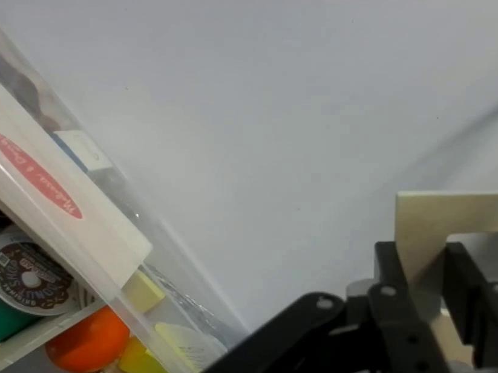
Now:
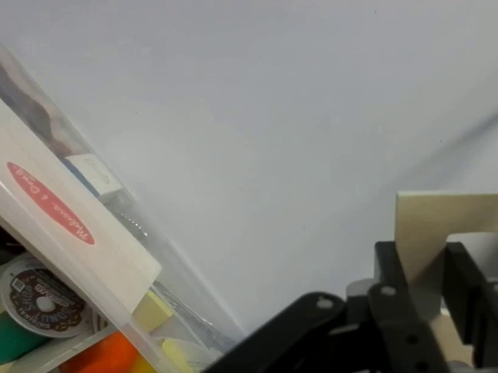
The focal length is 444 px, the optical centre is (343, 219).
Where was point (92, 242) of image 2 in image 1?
[79, 216]
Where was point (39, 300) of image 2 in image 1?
[24, 275]
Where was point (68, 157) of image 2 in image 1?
[56, 132]
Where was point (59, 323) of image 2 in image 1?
[45, 300]
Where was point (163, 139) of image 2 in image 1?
[154, 116]
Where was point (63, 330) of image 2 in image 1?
[50, 308]
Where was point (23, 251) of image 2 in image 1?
[8, 224]
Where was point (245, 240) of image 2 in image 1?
[238, 221]
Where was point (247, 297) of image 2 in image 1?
[240, 280]
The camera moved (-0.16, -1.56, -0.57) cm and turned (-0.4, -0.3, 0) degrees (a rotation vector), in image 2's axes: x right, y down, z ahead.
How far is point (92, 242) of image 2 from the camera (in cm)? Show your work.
Match in image 1: (79, 216)
Lens distortion: small
Corrected for the turn = (79, 216) rotated by (0.4, 0.3, 0) degrees = (82, 213)
Disparity in y = 213 − 242 = -29 px
Pixels from centre = 213 − 219 = -6 px
Depth = (focal length × move down − pixels from centre × move ahead) ÷ disparity = (444 × (-1.56) − (-6) × (-0.57)) ÷ (-29) = (-692.64 − 3.42) ÷ (-29) = -696.06 ÷ (-29) = 24.0 cm
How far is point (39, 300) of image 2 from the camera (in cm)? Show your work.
Match in image 1: (24, 275)
Lens distortion: small
Corrected for the turn = (24, 275) rotated by (0.4, 0.3, 0) degrees = (28, 272)
Disparity in y = 272 − 300 = -28 px
Pixels from centre = 272 − 219 = 53 px
Depth = (focal length × move down − pixels from centre × move ahead) ÷ disparity = (444 × (-1.56) − 53 × (-0.57)) ÷ (-28) = (-692.64 − (-30.21)) ÷ (-28) = -662.43 ÷ (-28) = 23.7 cm
